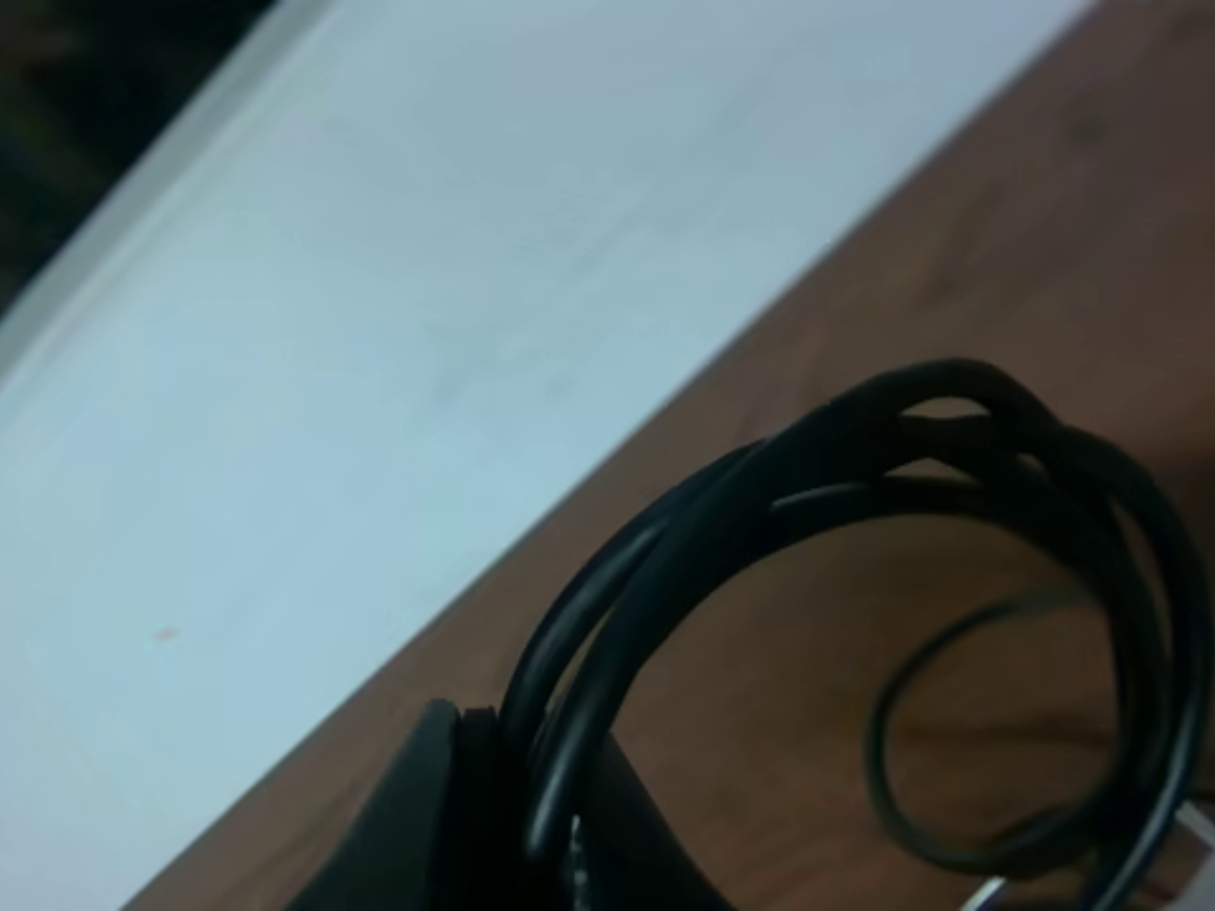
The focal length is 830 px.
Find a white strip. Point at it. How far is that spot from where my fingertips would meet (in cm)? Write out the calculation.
Where the fingertips would meet: at (503, 749), depth ~ 9.5 cm
White strip: at (464, 216), depth ~ 52.4 cm
Forward = object depth - fingertip depth = 52.4 - 9.5 = 42.9 cm
Right of the fingertips ~ -2.9 cm
Down from the fingertips ~ -18.8 cm
Straight-line distance = sqrt(forward**2 + right**2 + down**2) = sqrt(42.9**2 + (-2.9)**2 + (-18.8)**2) = 46.9 cm
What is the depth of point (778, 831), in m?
0.424
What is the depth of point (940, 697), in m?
0.409
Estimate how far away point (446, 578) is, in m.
0.675
